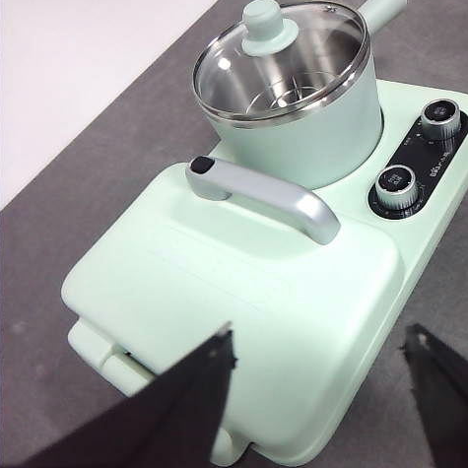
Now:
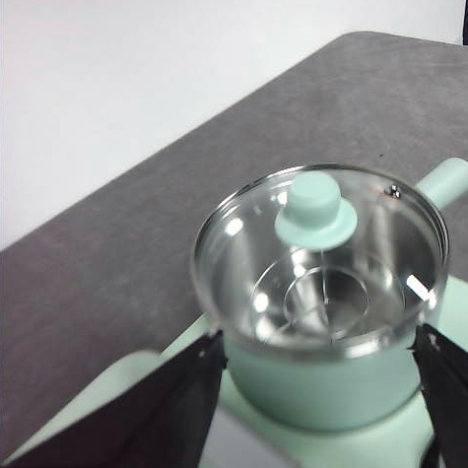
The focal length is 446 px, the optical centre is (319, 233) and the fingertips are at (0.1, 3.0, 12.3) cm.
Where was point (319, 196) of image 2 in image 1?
[264, 12]
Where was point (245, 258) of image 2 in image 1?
[237, 88]
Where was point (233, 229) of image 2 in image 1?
[223, 65]
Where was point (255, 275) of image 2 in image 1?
[248, 100]
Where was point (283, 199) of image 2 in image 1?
[245, 29]
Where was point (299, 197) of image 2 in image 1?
[250, 16]
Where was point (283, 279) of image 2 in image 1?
[269, 102]
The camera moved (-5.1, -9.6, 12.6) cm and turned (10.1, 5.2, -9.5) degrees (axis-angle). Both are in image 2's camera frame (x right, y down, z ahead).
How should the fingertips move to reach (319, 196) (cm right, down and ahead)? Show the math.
In image 1: (264, 12)
Lens distortion: small
With the camera's turn undone = (264, 12) rotated by (-10.1, -5.2, 9.5) degrees = (257, 92)
Parallax in y = 92 − 196 = -104 px
Pixels from centre = 92 − 233 = -141 px
Depth = (focal length × move down − pixels from centre × move ahead) ÷ parallax = (446 × (-9.6) − (-141) × 12.6) ÷ (-104) = (-4281.6 − (-1776.6)) ÷ (-104) = -2505 ÷ (-104) = 24.1 cm
Right of the camera = (x − centre x) × depth ÷ focal length = (319 − 319) × 24.1 ÷ 446 = 0.0 cm
Down from the camera = (y − centre y) × depth ÷ focal length = (196 − 233) × 24.1 ÷ 446 = -2.0 cm
Offset = (right, down, depth) − fingertips = (0.0, -2.0, 24.1) − (0.1, 3.0, 12.3) = (-0.1, -5.0, 11.8) cm
Would the fingertips close on that exact spot? no
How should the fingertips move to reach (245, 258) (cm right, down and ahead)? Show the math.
In image 1: (237, 88)
Lens distortion: small
With the camera's turn undone = (237, 88) rotated by (-10.1, -5.2, 9.5) degrees = (217, 155)
Parallax in y = 155 − 258 = -103 px
Pixels from centre = 155 − 233 = -78 px
Depth = (focal length × move down − pixels from centre × move ahead) ÷ parallax = (446 × (-9.6) − (-78) × 12.6) ÷ (-103) = (-4281.6 − (-982.8)) ÷ (-103) = -3298.8 ÷ (-103) = 32.0 cm
Right of the camera = (x − centre x) × depth ÷ focal length = (245 − 319) × 32.0 ÷ 446 = -5.3 cm
Down from the camera = (y − centre y) × depth ÷ focal length = (258 − 233) × 32.0 ÷ 446 = 1.8 cm
Offset = (right, down, depth) − fingertips = (-5.3, 1.8, 32.0) − (0.1, 3.0, 12.3) = (-5.4, -1.2, 19.7) cm
Would the fingertips close on that exact spot? no
